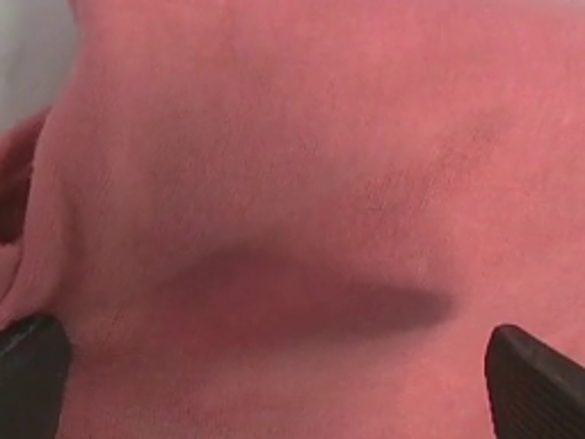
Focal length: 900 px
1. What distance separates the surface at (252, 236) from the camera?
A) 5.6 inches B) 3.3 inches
A
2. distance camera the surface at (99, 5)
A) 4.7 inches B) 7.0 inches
A
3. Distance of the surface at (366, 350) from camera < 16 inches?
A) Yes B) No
A
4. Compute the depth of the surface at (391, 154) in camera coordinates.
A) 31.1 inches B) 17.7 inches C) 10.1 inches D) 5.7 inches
D
